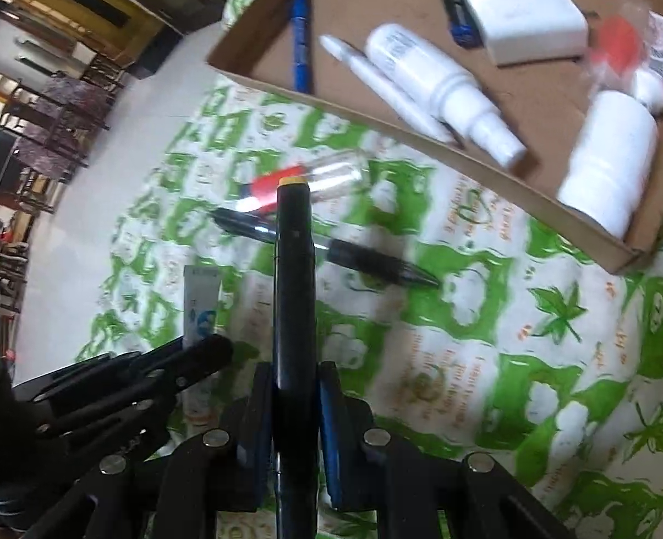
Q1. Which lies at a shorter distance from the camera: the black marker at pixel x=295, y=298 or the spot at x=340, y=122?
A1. The black marker at pixel x=295, y=298 is closer to the camera.

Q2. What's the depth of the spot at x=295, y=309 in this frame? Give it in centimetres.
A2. I'd say 11.3 centimetres.

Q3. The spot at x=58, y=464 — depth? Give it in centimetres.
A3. It's about 7.2 centimetres away.

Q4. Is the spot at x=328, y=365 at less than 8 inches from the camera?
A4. Yes.

